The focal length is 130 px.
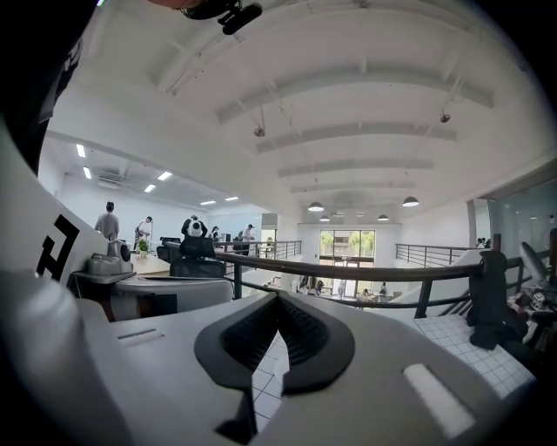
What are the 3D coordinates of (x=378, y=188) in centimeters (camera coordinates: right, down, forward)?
(394.8, -147.2, 440.5)

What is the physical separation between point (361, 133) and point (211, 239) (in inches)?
142.78

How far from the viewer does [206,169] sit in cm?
232.8

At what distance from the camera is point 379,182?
4.202 meters

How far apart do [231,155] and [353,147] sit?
3.299m

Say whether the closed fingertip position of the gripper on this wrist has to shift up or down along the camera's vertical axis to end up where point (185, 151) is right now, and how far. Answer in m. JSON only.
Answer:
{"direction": "up", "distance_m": 1.387}

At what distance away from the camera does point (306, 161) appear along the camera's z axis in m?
4.084

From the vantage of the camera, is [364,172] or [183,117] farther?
[364,172]

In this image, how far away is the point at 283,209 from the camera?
17.780ft

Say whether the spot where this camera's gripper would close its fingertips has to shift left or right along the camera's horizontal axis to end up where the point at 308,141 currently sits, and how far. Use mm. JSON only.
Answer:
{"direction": "right", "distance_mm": 750}

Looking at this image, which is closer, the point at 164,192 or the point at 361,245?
the point at 164,192

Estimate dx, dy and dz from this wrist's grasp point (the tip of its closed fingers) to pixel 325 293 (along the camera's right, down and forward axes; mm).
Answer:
(2580, 3650, 6410)

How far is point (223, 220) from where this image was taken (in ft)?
19.689

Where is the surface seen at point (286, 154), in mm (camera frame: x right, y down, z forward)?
(240, -2184, 3750)

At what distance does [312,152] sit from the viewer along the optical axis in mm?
3585

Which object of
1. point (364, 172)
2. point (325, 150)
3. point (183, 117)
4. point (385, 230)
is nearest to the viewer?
point (183, 117)

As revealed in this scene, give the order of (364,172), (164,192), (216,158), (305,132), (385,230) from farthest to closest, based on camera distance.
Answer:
1. (385,230)
2. (164,192)
3. (364,172)
4. (305,132)
5. (216,158)

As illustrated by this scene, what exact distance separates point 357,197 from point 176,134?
6.444 m

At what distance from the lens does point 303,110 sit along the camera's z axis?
2.152m

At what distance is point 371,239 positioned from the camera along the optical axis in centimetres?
567.1

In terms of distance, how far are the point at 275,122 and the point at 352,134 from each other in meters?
1.822

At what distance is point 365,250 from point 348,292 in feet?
7.822

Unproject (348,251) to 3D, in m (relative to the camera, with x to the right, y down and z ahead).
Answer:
(3.514, 1.302, 6.122)

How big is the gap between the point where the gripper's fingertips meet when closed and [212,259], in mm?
1143

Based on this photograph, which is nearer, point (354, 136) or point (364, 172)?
point (354, 136)

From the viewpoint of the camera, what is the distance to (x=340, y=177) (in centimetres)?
449.0

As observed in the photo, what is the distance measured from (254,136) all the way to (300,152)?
142.3cm
